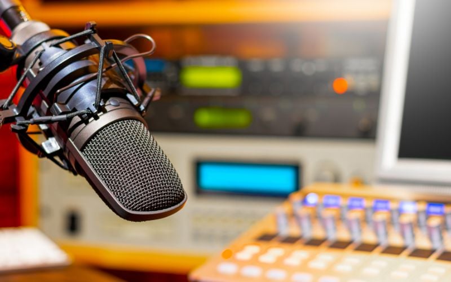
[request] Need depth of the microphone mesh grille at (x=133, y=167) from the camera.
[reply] Approximately 0.56 metres.
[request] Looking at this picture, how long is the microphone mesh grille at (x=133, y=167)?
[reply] Approximately 0.06 metres.
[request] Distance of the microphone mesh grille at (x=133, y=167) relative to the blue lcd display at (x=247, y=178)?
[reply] Approximately 0.78 metres.
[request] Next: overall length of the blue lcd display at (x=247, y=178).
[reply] Approximately 0.14 metres.
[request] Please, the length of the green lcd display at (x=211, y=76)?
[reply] Approximately 0.08 metres.
